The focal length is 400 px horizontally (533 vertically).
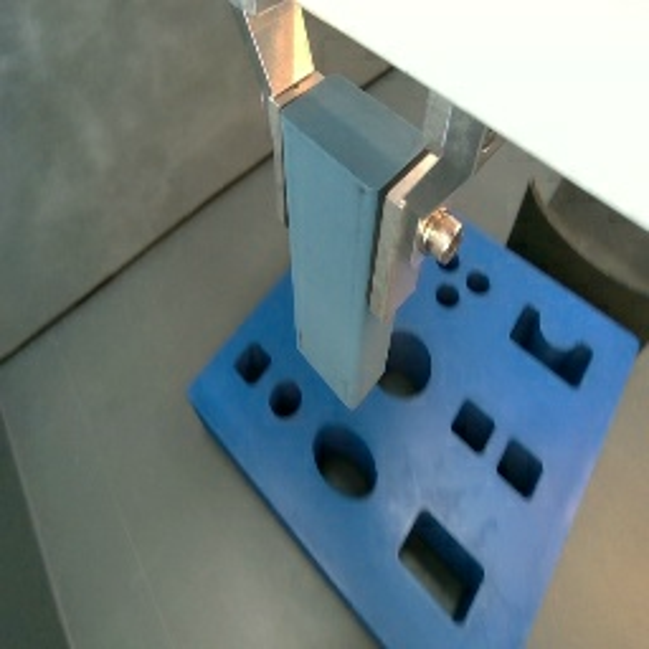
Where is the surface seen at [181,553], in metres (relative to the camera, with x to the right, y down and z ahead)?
(-0.096, 0.121, 0.280)

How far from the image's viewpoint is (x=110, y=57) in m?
0.371

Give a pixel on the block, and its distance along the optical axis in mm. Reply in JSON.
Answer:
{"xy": [338, 242], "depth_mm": 137}

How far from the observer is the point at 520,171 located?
1.395 ft

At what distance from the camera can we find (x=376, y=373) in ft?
0.628

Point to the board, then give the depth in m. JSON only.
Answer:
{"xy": [280, 437], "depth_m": 0.261}

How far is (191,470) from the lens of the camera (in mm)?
305

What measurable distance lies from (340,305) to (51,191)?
0.335 m

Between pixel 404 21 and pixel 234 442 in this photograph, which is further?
pixel 234 442

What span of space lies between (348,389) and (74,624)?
0.234 meters

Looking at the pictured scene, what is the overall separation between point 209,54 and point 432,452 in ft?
1.202

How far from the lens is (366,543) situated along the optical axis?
231 millimetres

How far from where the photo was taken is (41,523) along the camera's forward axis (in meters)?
0.295

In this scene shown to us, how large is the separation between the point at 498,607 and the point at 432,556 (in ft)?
0.193

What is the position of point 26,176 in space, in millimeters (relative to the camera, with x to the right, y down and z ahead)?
(-258, -101, 349)

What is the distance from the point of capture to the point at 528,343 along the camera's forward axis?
30.5 centimetres

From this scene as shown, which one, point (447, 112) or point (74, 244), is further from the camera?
point (74, 244)

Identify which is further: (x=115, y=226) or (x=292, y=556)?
(x=115, y=226)

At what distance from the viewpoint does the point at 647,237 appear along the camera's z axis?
35.0cm
